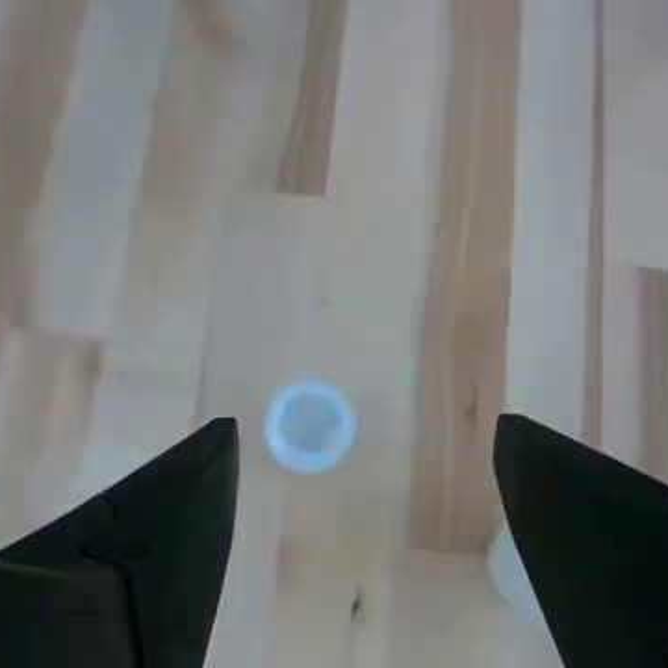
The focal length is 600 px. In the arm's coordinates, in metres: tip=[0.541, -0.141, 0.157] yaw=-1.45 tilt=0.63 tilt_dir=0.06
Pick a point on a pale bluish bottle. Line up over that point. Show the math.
Pale bluish bottle: pixel (310, 425)
Spot straight below the gripper: (321, 483)
Gap right in the picture ≈ -0.007 m
Gap up in the picture ≈ 0.016 m
Picture right, in the arm's axes = (cos(yaw), sin(yaw)) = (cos(-1.45), sin(-1.45)) = (0.121, -0.993)
Picture up, in the arm's axes = (-sin(yaw), cos(yaw)) = (0.993, 0.121)
Move = gap right · picture right + gap up · picture up = -0.007 · (0.121, -0.993) + 0.016 · (0.993, 0.121) = (0.015, 0.009) m
Goal = tip + move = (0.541, -0.141) + (0.015, 0.009) = (0.556, -0.132) m
Length of the move = √(0.015² + 0.009²) = 0.017 m
Lined up already (within 0.02 m)? 0.017 < 0.02, so yes
